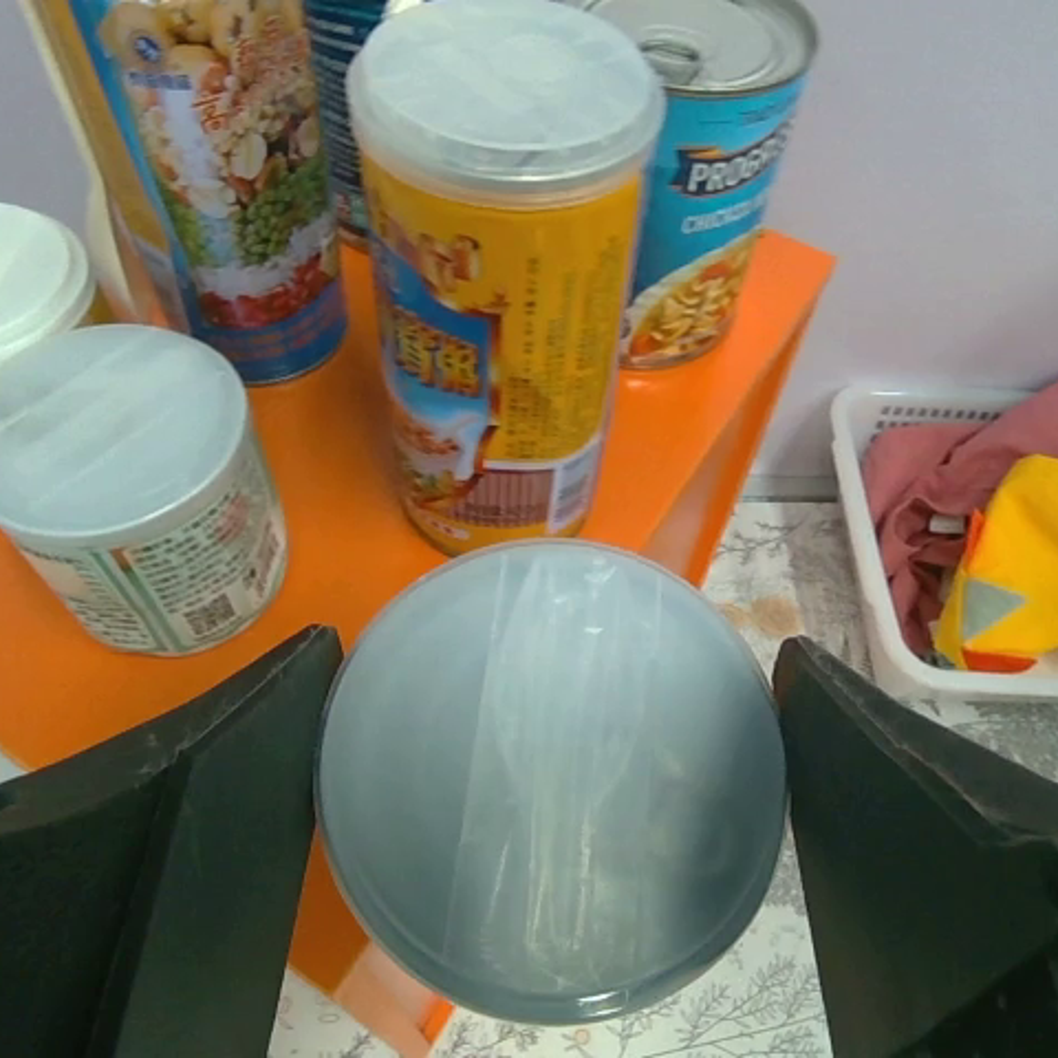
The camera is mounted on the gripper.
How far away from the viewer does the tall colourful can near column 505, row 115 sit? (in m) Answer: 0.167 metres
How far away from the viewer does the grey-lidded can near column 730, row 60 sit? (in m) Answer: 0.255 metres
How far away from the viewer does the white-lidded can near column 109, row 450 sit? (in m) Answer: 0.204 metres
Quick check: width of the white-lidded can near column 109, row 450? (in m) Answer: 0.089 metres
